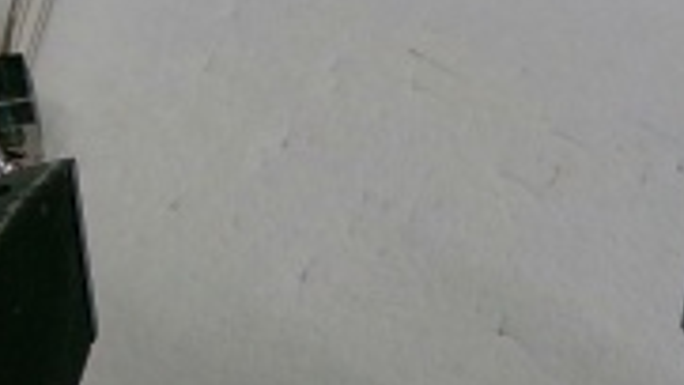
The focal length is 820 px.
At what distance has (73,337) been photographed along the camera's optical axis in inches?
3.94

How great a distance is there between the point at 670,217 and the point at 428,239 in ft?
0.17

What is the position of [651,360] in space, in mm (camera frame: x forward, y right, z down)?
(151, 57, 31)

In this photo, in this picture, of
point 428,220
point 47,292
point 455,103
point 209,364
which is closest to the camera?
point 47,292

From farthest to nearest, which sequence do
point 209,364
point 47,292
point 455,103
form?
point 455,103 > point 209,364 > point 47,292

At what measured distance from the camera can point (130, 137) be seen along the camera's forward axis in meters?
0.17

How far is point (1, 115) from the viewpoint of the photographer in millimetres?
147

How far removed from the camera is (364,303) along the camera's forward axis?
15.0cm

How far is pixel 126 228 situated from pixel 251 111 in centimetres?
4.0

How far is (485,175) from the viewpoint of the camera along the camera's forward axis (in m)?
0.17

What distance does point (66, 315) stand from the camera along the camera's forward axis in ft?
0.32

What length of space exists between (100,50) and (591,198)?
111mm

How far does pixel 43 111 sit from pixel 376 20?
8.1 centimetres

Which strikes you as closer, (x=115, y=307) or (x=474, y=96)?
(x=115, y=307)

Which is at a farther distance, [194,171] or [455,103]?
[455,103]

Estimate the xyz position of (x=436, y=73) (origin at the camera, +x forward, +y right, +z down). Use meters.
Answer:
(0.192, 0.022, -0.027)

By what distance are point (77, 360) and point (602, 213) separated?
0.11 m

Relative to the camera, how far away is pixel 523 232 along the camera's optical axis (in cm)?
16.6

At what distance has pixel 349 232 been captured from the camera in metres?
0.16

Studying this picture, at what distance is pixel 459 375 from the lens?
14.4 centimetres

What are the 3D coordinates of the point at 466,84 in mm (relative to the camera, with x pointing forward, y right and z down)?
(191, 28, -24)

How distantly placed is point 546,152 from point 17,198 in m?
0.12
